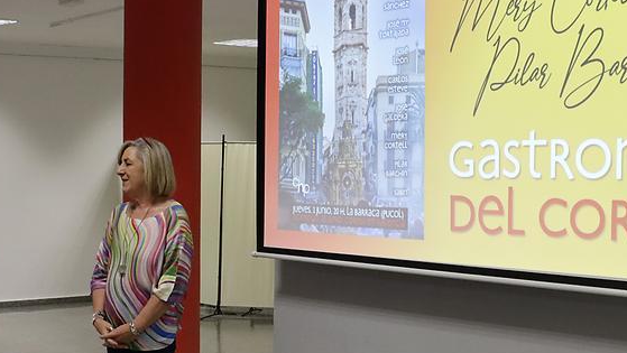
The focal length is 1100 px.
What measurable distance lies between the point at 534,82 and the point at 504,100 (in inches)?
5.2

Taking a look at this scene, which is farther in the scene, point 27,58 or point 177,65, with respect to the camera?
point 27,58

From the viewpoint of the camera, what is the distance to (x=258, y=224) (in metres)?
4.73

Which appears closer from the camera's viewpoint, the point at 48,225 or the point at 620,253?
the point at 620,253

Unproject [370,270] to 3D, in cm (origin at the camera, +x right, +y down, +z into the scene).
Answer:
(23, 38, 439)

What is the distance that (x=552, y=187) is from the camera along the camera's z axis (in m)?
3.66

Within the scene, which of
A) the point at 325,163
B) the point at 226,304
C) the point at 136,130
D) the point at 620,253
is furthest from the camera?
the point at 226,304

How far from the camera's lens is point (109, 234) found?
172 inches

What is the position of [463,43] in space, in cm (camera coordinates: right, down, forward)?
(53, -47, 392)

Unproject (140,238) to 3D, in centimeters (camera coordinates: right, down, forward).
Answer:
(-67, 24, 421)

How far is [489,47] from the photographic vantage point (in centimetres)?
385

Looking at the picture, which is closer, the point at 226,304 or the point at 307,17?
the point at 307,17

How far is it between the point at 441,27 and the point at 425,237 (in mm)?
759

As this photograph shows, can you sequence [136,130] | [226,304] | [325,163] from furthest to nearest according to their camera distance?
[226,304] → [136,130] → [325,163]

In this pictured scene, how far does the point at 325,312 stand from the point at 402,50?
3.82 ft

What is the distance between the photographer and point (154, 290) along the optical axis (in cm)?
414

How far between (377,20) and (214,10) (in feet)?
15.1

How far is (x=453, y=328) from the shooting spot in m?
4.06

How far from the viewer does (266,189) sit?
15.4 ft

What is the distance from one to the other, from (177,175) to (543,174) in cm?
211

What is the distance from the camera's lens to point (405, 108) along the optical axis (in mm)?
4128

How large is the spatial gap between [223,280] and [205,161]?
50.7 inches

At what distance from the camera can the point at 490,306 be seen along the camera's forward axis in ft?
12.9
